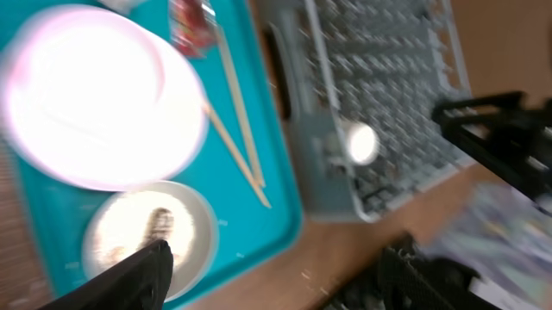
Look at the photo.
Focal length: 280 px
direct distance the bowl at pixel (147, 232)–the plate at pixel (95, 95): 15.0 centimetres
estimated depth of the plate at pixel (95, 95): 26.9 centimetres
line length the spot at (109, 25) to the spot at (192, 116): 12.6 centimetres
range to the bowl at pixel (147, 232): 30.1 centimetres
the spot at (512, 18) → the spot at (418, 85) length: 31.2 centimetres
